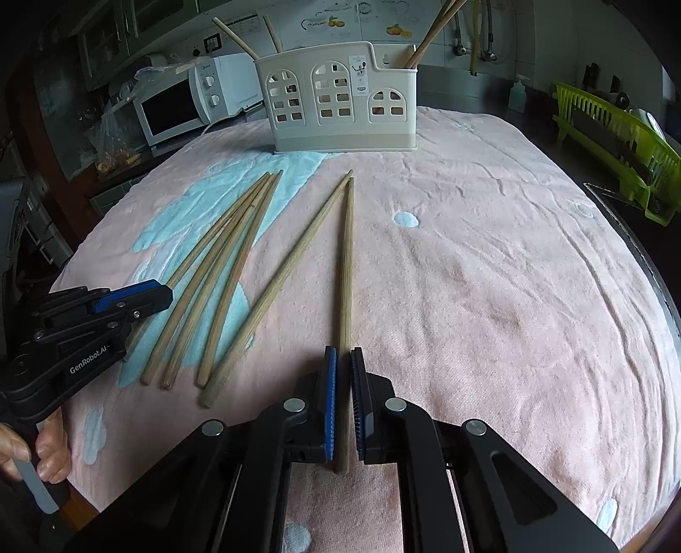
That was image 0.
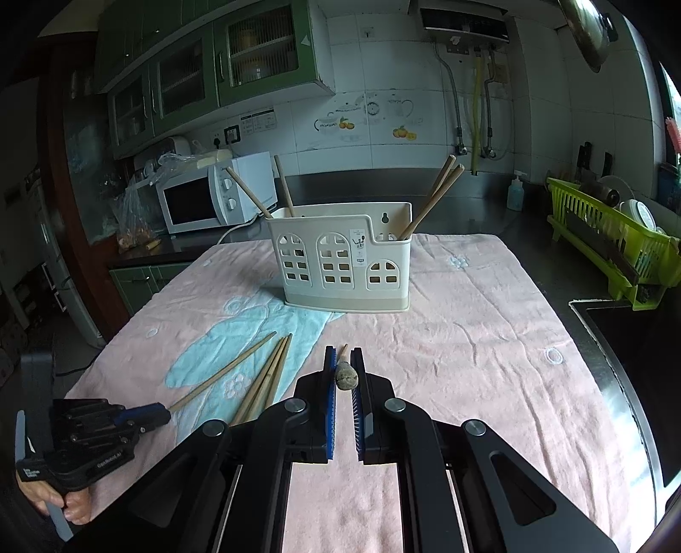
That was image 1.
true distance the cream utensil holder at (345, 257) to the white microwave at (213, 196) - 72.5 cm
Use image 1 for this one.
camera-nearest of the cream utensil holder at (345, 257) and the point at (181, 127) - The cream utensil holder at (345, 257)
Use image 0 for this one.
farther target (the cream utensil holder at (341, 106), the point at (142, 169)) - The point at (142, 169)
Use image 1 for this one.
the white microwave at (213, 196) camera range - 81.8 cm
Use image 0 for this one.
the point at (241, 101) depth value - 70.8 cm
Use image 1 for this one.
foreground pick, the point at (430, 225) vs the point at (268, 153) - The point at (430, 225)
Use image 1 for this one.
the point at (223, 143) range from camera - 105.1 cm
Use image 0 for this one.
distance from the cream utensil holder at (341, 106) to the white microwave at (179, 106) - 81.1 cm
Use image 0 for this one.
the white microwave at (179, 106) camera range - 63.0 cm
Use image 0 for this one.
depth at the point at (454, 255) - 16.4 cm
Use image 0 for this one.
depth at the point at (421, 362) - 12.3 cm
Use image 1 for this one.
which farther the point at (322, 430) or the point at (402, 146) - The point at (402, 146)
